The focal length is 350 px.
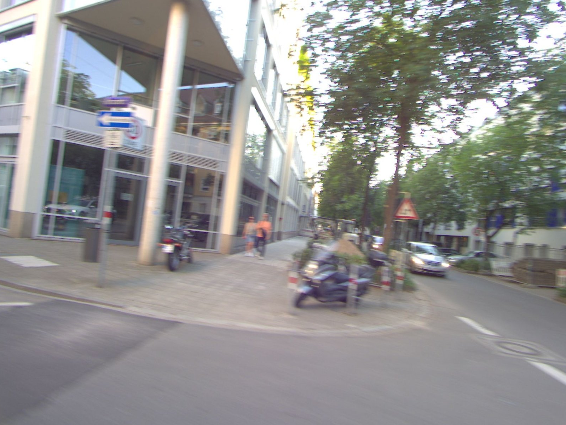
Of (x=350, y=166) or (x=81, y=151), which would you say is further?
(x=350, y=166)

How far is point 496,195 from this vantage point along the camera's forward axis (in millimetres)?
24388

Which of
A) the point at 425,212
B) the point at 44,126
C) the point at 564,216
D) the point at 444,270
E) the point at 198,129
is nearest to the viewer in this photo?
the point at 44,126

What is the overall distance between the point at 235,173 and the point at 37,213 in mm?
6442

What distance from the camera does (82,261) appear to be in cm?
805

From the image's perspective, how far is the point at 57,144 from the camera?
36.3 ft

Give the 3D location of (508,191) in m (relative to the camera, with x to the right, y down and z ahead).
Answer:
(14.63, -1.32, 22.55)

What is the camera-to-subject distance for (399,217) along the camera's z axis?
503 inches

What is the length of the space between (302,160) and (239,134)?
29.9 metres

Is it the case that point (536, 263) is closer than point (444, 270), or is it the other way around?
point (444, 270)

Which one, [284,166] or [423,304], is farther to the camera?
[284,166]

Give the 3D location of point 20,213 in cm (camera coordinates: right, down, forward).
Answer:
(-781, 2, 1046)

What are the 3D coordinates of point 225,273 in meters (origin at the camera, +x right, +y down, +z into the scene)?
(-1.53, 1.54, 9.18)

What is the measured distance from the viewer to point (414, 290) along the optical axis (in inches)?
450

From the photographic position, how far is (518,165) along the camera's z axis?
25.7m

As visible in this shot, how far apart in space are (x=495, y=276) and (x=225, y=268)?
66.0 feet

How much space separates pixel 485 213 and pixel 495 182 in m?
2.22

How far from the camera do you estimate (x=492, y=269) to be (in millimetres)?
23373

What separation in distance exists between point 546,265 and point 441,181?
15.3 meters

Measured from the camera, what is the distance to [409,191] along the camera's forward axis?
44.0 metres

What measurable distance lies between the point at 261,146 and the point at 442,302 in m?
11.1

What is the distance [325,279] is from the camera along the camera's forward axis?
6.75m

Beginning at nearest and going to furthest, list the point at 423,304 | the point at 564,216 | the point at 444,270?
the point at 423,304, the point at 444,270, the point at 564,216
